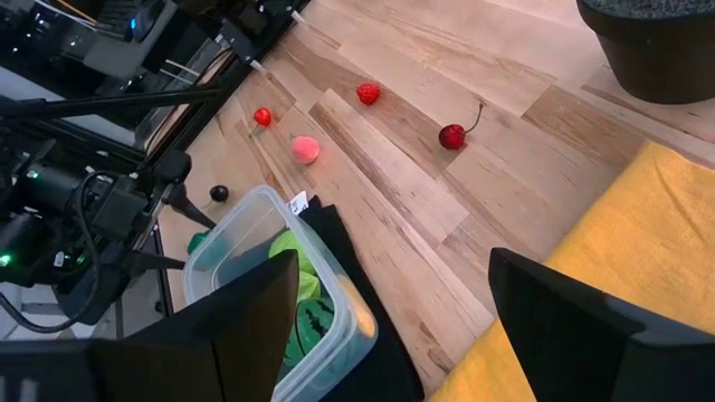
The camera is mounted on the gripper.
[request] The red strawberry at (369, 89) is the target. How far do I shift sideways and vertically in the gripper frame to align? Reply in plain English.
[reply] To center the red strawberry at (369, 89) on the tool axis, the gripper moves 0.7 cm to the left and 3.1 cm up.
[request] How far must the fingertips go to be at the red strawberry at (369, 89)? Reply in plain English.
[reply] Right now, the red strawberry at (369, 89) is 33.5 cm from the gripper tips.
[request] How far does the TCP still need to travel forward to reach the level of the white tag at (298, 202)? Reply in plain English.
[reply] The forward offset of the white tag at (298, 202) from the gripper's fingertips along the gripper's axis is 29.6 cm.
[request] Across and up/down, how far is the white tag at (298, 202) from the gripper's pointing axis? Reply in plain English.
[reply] The sideways and vertical offset from the gripper's axis to the white tag at (298, 202) is 8.8 cm to the left and 9.2 cm down.
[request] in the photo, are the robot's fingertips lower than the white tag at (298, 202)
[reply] Yes.
